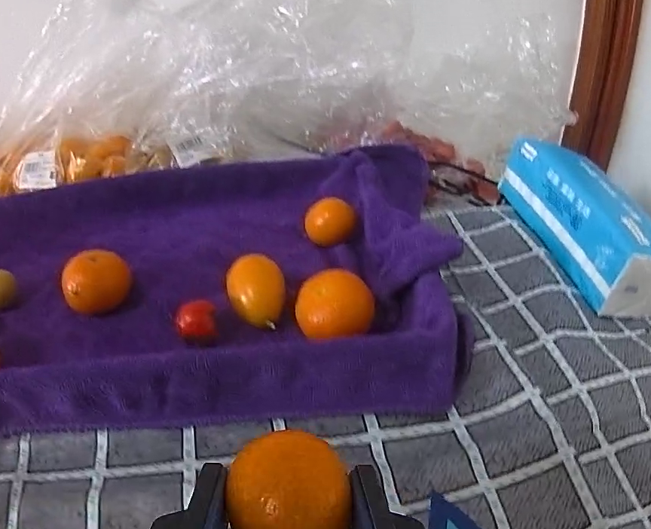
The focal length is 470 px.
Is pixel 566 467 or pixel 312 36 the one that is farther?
pixel 312 36

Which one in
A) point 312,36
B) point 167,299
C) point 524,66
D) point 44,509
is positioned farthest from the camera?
point 524,66

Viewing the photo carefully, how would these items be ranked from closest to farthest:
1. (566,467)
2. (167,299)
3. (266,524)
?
1. (266,524)
2. (566,467)
3. (167,299)

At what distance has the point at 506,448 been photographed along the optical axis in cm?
18.9

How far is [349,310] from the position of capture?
0.226 m

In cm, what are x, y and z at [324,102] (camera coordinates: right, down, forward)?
(0.1, -13.8, 37.6)

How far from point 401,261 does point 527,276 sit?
105mm

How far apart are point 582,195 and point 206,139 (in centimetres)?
29.5

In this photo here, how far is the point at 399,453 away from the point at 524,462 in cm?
5.9

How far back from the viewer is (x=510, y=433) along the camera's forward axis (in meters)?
0.195

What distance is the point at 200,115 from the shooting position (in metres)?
0.372

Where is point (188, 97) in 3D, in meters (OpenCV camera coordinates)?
(-0.113, -0.149, 0.374)

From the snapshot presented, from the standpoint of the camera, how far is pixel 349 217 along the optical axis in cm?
30.9

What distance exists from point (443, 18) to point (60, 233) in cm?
45.9

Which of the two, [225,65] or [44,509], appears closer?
[44,509]

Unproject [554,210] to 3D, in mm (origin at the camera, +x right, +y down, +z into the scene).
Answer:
(171, -47, 320)

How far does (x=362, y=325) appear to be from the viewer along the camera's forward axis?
22.8cm

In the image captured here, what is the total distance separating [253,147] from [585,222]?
0.268 meters

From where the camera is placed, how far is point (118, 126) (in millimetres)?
413

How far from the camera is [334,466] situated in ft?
0.336

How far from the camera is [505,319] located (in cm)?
27.3

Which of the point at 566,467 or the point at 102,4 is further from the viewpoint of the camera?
the point at 102,4

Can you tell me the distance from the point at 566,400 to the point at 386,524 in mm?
173
